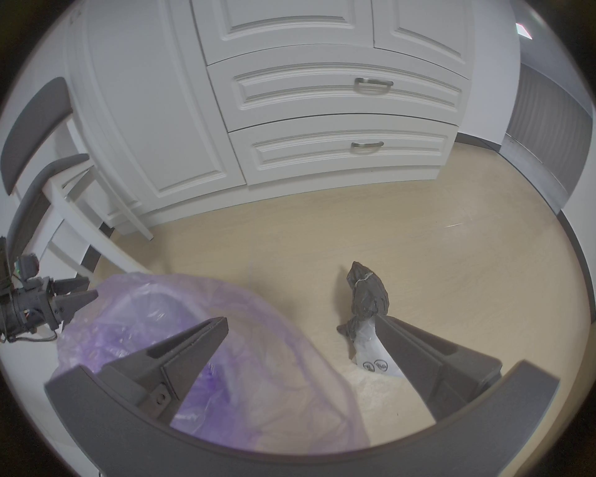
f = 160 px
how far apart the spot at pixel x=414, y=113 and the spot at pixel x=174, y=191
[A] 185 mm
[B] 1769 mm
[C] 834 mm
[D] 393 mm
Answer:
C
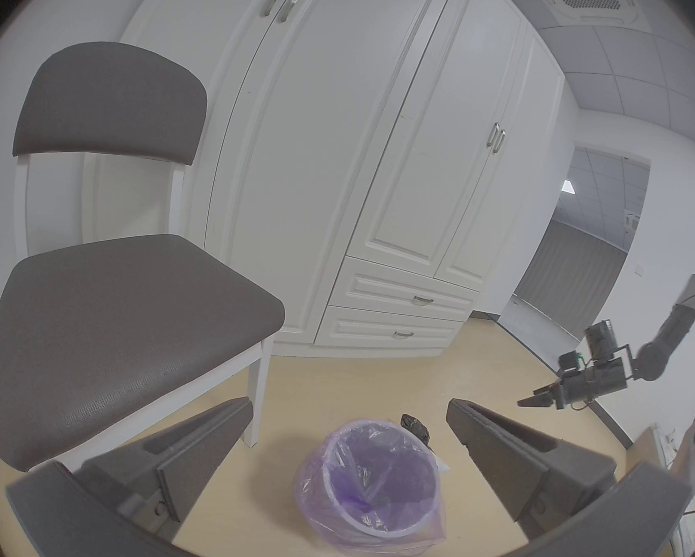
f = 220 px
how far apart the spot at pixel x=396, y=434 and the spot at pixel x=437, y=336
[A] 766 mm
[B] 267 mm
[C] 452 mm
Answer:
A
